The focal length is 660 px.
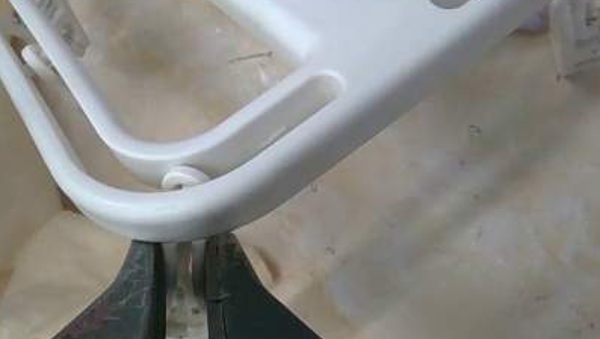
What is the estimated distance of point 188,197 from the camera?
0.390 feet

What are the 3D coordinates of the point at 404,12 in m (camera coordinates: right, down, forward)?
(0.021, -0.032, 0.136)

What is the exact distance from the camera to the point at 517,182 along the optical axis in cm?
20.7

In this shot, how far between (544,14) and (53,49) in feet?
0.48

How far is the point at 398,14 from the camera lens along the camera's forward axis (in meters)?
0.14

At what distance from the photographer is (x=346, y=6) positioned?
0.462 ft

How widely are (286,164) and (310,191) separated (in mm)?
106

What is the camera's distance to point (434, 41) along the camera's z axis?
131mm

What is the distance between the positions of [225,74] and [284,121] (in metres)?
0.12

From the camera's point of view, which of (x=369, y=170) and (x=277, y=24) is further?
(x=369, y=170)

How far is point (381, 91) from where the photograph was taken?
0.418 ft

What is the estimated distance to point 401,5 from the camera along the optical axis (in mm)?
138

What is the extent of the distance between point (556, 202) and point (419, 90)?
91 mm

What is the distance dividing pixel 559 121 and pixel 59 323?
6.88 inches

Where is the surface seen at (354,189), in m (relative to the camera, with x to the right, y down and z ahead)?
(0.017, 0.007, 0.224)

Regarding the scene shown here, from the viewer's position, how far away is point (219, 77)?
249 mm

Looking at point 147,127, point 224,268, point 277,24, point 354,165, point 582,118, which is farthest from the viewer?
point 147,127

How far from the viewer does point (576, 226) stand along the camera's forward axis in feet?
0.65

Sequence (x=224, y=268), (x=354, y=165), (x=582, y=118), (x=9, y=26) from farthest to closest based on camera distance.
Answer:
1. (x=354, y=165)
2. (x=582, y=118)
3. (x=9, y=26)
4. (x=224, y=268)

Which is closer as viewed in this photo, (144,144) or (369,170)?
(144,144)

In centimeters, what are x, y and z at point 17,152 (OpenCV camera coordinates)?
(-10.3, -0.6, 22.8)

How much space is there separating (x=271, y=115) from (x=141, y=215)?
33mm

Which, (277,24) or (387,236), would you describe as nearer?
(277,24)
